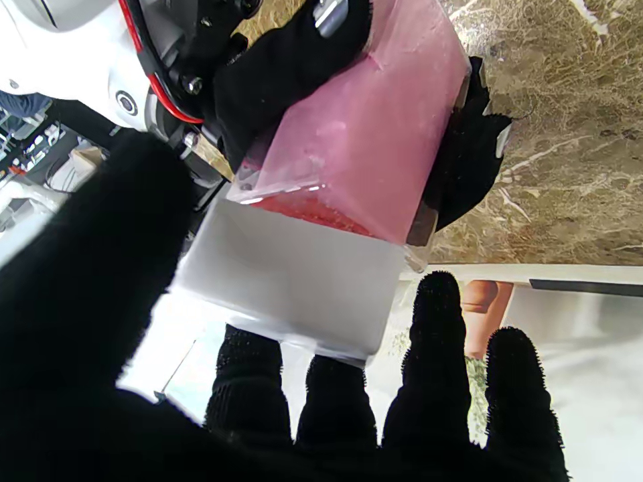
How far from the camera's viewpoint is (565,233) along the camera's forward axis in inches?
18.79

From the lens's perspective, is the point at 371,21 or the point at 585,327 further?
the point at 585,327

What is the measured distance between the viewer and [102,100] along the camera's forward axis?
0.647 ft

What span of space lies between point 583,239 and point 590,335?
0.554 feet

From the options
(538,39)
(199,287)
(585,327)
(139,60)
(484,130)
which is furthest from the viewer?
(585,327)

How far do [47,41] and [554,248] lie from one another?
1.907ft

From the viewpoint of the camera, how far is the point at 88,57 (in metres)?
0.179

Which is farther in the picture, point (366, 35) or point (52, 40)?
point (52, 40)

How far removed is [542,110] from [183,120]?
0.327 meters

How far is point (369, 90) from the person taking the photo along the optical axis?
0.113 metres

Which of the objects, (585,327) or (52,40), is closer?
(52,40)

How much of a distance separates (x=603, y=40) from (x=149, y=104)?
325 millimetres

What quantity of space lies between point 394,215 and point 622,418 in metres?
0.545

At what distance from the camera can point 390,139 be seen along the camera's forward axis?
4.79 inches

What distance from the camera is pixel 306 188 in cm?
11.0

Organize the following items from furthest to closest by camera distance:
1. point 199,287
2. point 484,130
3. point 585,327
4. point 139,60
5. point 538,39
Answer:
1. point 585,327
2. point 538,39
3. point 139,60
4. point 484,130
5. point 199,287

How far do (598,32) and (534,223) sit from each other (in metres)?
0.264

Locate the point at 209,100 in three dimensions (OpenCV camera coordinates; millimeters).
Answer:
(-58, -73, 191)

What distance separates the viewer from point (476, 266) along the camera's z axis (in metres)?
0.657

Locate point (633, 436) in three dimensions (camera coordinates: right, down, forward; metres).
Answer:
(0.384, 0.241, 0.443)

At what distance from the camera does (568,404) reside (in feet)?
1.674

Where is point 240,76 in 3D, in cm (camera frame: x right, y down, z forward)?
(-2.9, -5.9, 13.3)

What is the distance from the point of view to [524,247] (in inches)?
21.36
